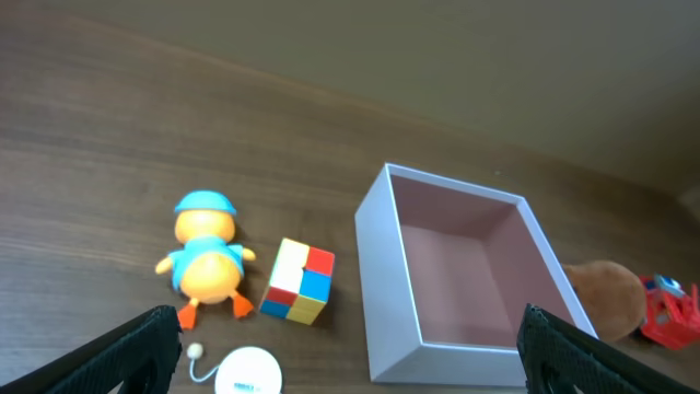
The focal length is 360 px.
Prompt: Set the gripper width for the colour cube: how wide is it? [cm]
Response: 5.0 centimetres.

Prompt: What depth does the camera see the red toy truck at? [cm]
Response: 43.1 centimetres.

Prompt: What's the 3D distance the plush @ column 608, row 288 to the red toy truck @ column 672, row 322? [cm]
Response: 11.3 centimetres.

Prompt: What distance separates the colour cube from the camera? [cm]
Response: 29.3 centimetres.

